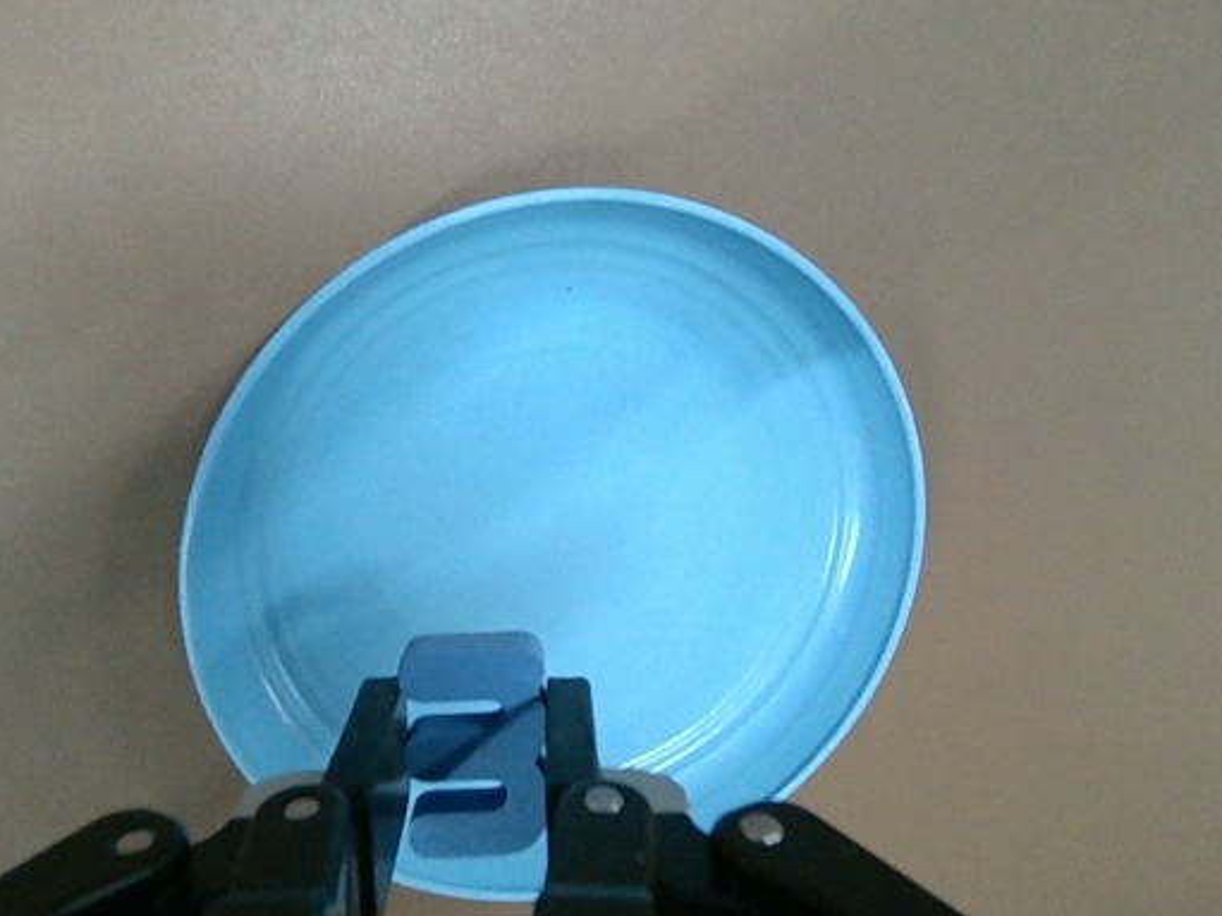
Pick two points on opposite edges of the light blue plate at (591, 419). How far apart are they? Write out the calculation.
Real size ≈ 19.1 cm
Edges: (201, 460), (922, 532)
Size in the image = sqrt((922 - 201)^2 + (532 - 460)^2) = 725 px
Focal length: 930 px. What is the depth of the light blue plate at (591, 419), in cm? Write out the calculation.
Distance from the camera = focal length * real size / size in the image = 930 * 19.1 / 725 = 24.5 cm
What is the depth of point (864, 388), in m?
0.25
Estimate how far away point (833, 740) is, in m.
0.27
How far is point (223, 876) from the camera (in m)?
0.11
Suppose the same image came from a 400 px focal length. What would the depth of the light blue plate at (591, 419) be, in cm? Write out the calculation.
Distance from the camera = focal length * real size / size in the image = 400 * 19.1 / 725 = 10.5 cm
